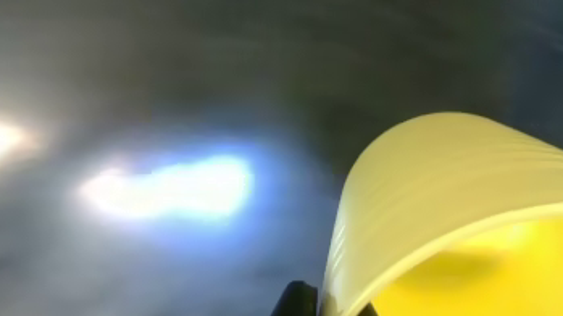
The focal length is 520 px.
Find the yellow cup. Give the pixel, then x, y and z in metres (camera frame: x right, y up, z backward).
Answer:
[549,266], at (0.077, -0.031, -0.147)

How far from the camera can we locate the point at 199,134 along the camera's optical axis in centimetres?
17.1

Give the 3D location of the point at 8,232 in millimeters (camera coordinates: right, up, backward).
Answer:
(-86, -24, -167)

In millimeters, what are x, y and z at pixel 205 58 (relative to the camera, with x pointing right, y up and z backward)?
(-24, 31, -165)

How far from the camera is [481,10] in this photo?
17.8 centimetres

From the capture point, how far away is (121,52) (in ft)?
0.524

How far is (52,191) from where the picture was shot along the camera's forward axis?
166 mm

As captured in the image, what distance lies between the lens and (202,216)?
17.9 centimetres

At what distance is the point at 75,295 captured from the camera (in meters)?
0.177

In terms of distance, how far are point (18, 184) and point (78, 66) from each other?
0.136ft

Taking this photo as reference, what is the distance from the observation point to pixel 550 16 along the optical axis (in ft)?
0.603

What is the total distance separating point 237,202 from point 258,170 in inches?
0.53

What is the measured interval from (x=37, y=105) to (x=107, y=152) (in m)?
0.024

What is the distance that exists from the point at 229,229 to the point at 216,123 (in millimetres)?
38

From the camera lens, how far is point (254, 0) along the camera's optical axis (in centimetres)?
16.2

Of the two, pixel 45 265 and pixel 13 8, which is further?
pixel 45 265

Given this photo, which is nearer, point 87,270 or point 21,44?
point 21,44
